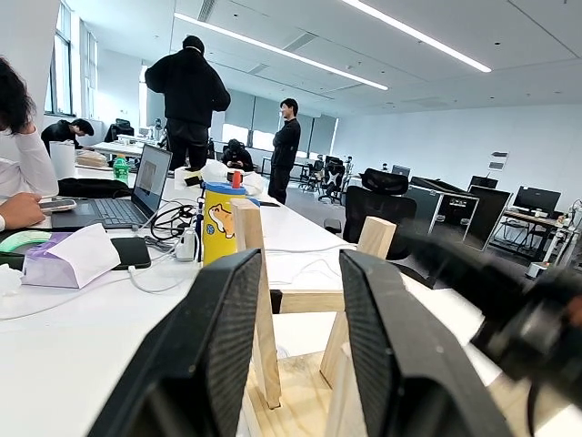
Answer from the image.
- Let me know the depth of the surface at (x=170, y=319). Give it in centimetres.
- 6.2 centimetres.
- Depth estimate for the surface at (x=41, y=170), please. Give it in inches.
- 36.6 inches.
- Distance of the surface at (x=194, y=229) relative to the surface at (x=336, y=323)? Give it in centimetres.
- 45.1 centimetres.
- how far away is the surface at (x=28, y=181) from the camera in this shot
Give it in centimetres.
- 93.0 centimetres.
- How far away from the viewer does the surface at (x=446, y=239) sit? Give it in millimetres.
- 161 millimetres.
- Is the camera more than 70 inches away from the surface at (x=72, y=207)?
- No.
